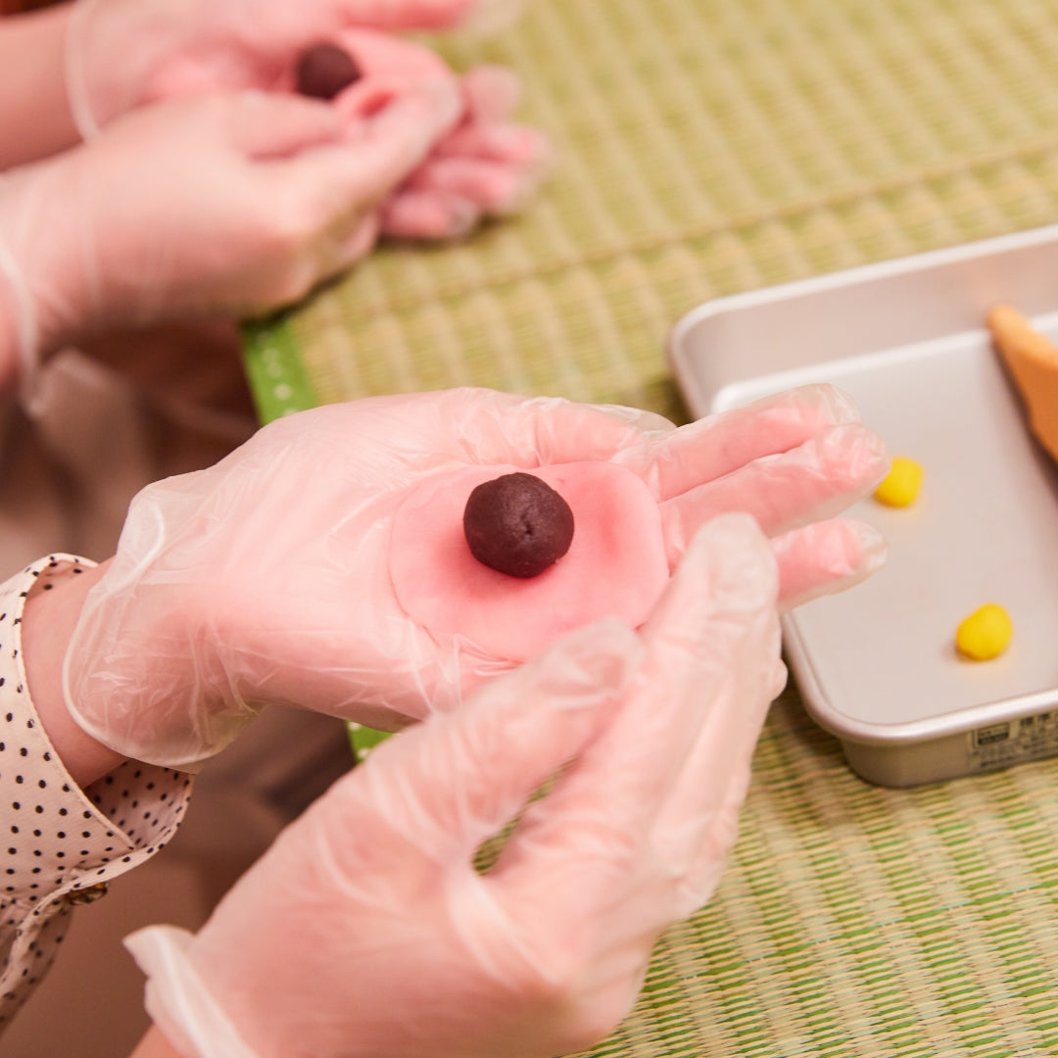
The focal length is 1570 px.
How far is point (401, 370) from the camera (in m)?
0.50
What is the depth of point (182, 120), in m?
0.53
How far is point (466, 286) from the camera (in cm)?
52.4
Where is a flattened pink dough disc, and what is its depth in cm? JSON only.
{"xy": [546, 598], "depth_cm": 37.1}
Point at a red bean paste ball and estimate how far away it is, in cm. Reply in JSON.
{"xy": [517, 525], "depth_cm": 35.7}
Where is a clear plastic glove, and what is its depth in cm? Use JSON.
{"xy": [344, 545], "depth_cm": 37.8}
